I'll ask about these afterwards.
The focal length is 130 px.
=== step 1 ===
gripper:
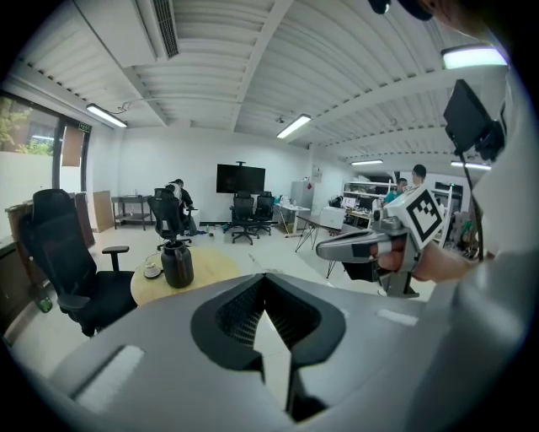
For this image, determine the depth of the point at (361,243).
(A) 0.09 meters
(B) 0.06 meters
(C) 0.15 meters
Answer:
C
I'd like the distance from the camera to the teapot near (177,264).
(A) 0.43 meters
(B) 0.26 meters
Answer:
A
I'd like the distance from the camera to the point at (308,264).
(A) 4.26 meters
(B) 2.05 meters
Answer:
B
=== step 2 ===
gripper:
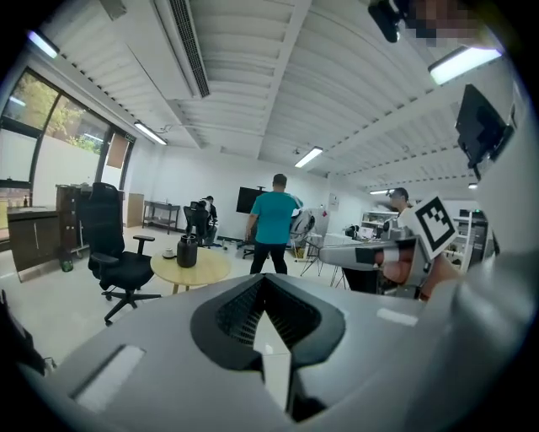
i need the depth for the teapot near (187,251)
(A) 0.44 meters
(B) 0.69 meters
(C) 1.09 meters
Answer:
B
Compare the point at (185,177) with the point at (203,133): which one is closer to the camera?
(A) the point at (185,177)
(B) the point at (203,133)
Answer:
B
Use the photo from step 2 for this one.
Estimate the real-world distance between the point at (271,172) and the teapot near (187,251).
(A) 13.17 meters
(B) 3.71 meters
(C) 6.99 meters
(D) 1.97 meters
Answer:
B
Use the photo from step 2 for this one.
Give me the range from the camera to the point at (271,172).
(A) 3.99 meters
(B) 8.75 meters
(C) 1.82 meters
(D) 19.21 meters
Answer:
A
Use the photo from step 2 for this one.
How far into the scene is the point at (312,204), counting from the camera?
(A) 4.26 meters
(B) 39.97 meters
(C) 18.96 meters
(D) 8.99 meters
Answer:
A
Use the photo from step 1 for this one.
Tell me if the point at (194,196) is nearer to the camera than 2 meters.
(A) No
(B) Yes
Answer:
A
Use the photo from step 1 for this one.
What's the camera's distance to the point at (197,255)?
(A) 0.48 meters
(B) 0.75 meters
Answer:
B
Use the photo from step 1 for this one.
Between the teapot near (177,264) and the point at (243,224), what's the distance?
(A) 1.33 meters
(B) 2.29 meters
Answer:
B
